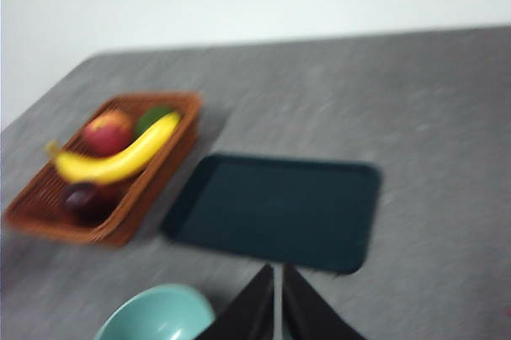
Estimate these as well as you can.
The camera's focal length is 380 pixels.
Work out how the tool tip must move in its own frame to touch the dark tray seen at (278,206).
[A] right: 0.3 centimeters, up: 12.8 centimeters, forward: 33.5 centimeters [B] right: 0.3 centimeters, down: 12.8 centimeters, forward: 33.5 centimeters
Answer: B
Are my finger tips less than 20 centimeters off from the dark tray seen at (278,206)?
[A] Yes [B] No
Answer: B
